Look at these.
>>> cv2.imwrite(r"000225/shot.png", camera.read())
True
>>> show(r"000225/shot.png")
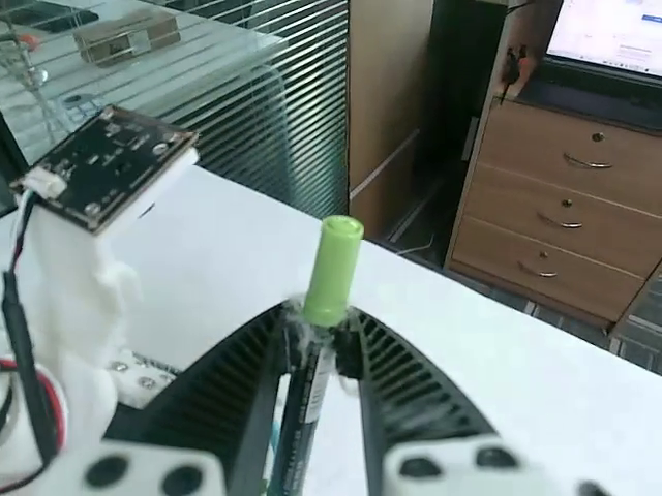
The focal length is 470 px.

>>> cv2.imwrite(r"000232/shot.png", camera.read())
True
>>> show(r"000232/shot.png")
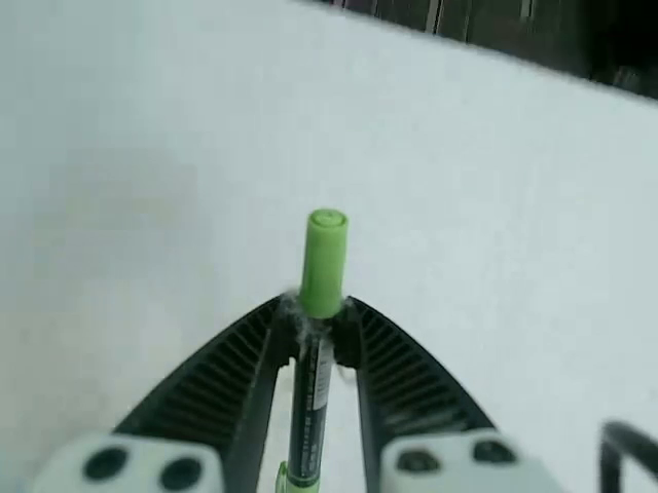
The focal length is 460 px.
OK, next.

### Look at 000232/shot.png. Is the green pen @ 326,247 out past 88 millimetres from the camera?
Yes

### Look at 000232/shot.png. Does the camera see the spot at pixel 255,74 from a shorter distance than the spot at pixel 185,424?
No

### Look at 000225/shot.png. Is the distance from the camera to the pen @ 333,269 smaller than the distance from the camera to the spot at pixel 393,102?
Yes

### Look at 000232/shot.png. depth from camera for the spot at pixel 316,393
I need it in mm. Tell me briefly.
Approximately 132 millimetres.

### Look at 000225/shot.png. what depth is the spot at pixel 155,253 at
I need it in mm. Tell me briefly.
About 561 millimetres from the camera.

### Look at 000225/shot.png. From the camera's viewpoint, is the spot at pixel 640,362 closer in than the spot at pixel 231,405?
No

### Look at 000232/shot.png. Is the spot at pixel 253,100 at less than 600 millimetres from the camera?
Yes

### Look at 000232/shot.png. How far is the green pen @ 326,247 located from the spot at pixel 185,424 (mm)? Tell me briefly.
The distance is about 52 millimetres.

